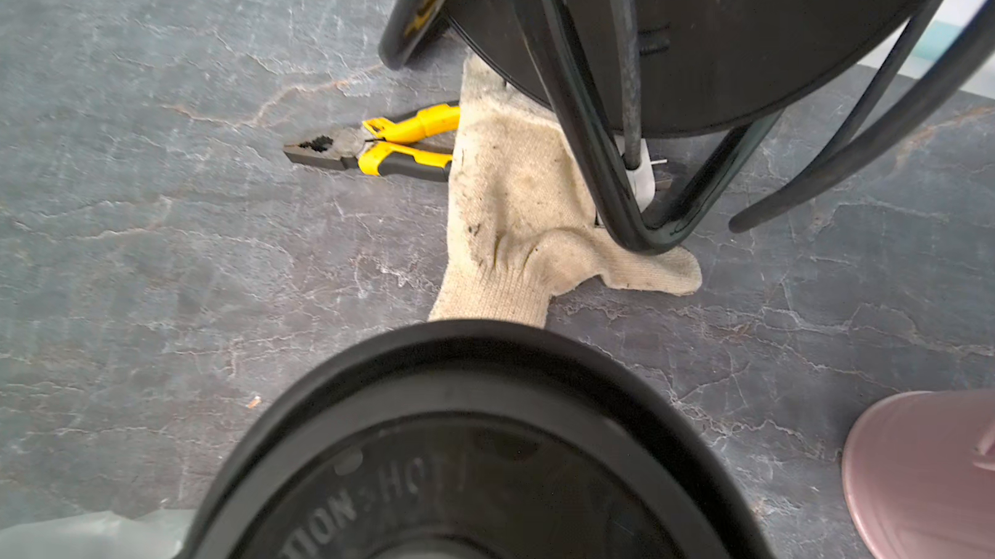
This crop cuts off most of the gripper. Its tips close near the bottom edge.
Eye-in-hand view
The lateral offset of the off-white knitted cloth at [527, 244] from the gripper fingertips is 2.9 cm to the right.
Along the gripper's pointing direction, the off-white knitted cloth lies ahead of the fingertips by 16.7 cm.
